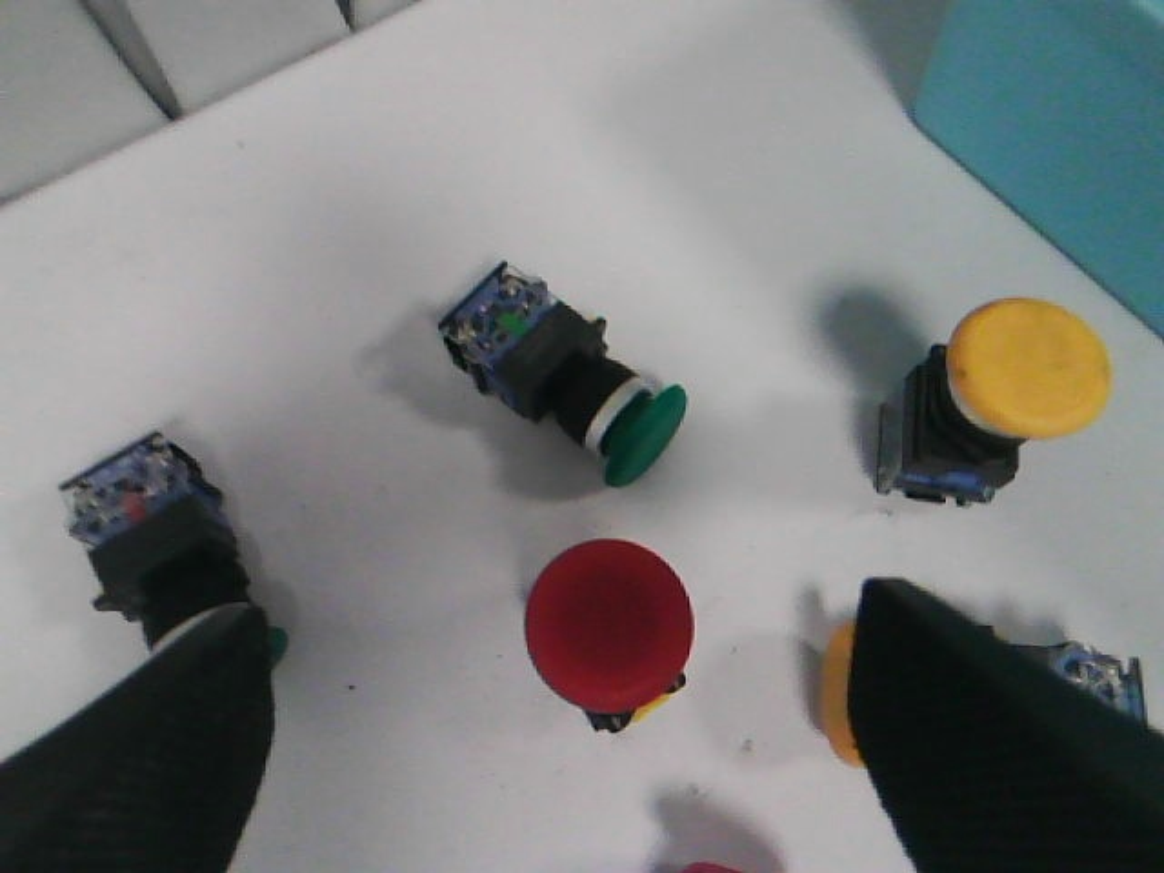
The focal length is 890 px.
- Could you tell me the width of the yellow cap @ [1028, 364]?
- 3.9 cm
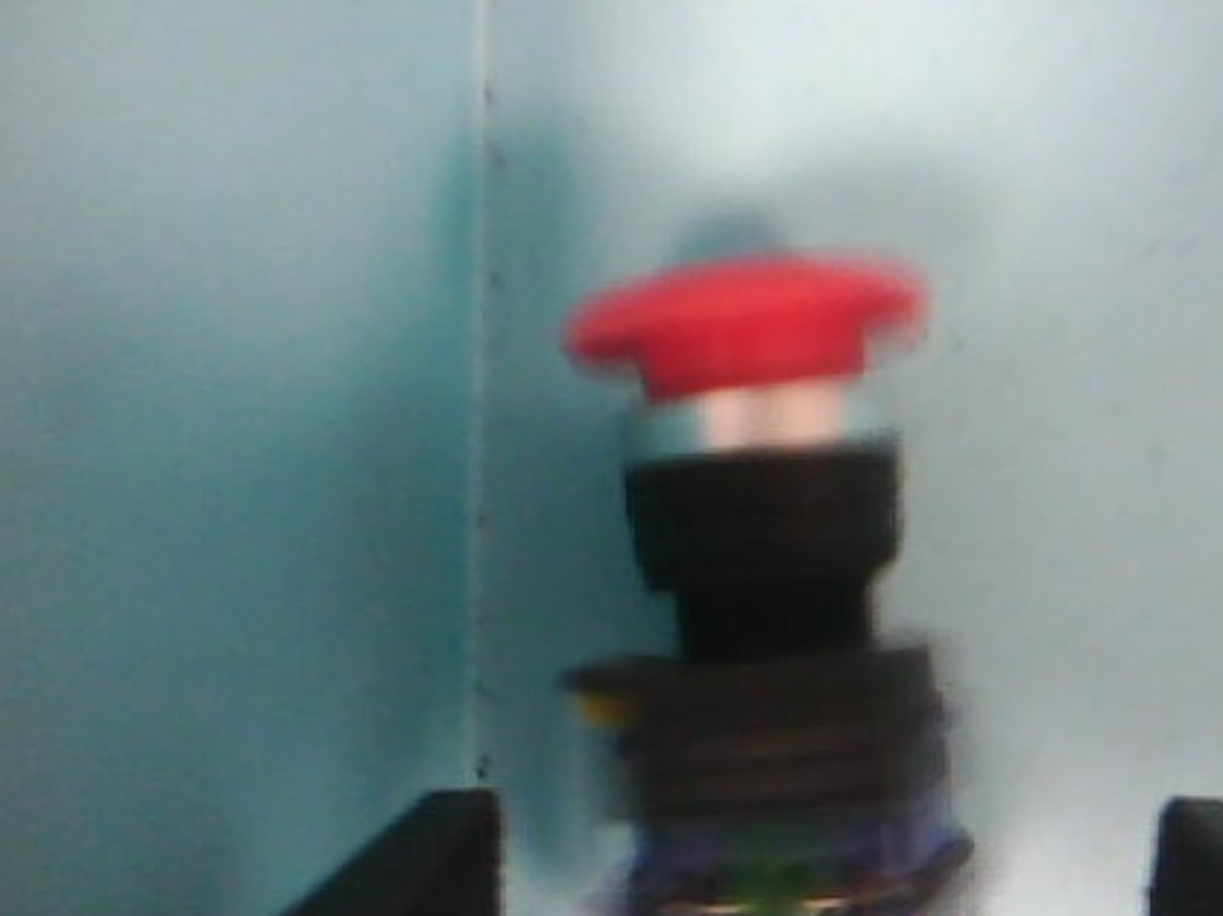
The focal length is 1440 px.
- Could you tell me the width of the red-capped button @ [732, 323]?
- 1.4 cm
